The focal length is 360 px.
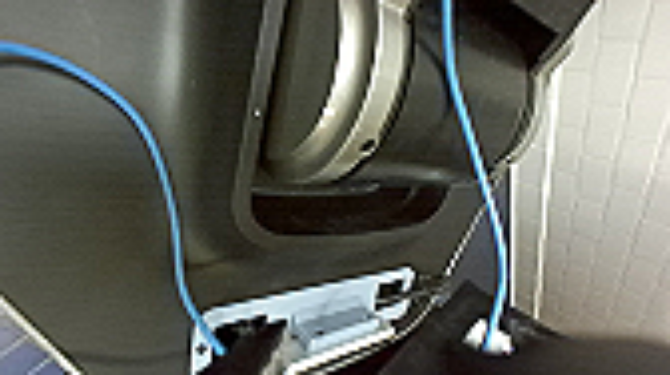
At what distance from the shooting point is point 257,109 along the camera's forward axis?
180mm

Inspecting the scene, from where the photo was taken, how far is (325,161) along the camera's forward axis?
0.17 m

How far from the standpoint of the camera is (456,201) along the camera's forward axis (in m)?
0.38

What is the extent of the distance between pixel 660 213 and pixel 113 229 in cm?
124.2

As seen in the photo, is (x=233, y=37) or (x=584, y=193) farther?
(x=584, y=193)

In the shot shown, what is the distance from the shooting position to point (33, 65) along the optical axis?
14.6 cm

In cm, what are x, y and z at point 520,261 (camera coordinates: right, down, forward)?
(75.4, 25.4, 141.1)

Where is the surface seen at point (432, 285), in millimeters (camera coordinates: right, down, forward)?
(108, 93, 377)

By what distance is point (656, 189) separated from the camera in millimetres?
912

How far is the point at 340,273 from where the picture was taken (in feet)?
0.97

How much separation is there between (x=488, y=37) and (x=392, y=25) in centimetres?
7.9

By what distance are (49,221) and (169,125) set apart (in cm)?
7.0

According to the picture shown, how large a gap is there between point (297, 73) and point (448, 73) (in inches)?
2.83

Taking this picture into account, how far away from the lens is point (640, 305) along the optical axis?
1.14 meters

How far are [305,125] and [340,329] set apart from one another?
17.2 cm

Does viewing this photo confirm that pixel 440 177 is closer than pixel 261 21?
No

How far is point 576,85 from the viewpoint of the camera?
35.95 inches

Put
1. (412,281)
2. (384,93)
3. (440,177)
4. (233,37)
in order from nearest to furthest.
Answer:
(384,93) → (233,37) → (440,177) → (412,281)

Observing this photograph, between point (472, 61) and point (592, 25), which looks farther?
point (592, 25)

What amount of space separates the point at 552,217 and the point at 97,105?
133.6cm

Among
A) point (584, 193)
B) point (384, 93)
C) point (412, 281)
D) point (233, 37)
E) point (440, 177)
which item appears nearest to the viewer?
point (384, 93)

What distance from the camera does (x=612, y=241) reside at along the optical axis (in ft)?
3.56

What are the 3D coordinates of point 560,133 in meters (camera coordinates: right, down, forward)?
(0.654, -0.181, 1.009)
